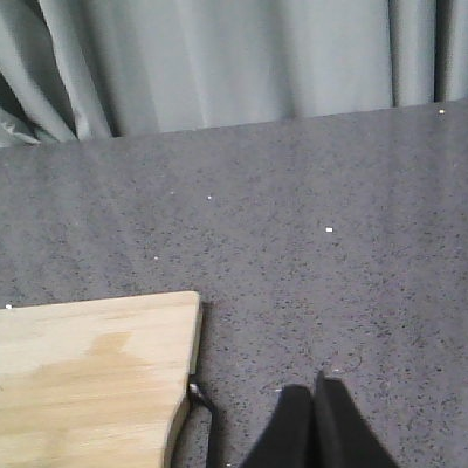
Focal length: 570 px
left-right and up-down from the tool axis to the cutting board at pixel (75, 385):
15.3 cm to the left / 12.9 cm down
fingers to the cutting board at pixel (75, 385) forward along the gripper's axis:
22.4 cm
